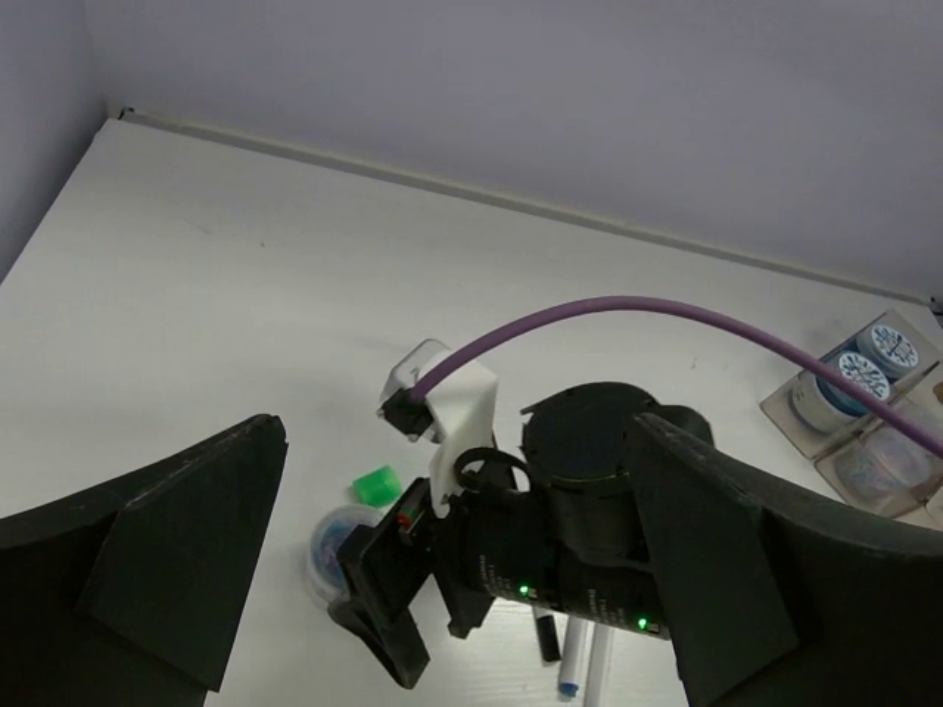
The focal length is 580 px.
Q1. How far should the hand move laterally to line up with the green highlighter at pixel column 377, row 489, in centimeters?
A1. The left-right offset of the green highlighter at pixel column 377, row 489 with respect to the end effector is 6.7 cm to the left.

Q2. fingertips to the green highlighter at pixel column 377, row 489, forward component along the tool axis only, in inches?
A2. The forward offset of the green highlighter at pixel column 377, row 489 from the gripper's fingertips along the tool axis is 4.6 in.

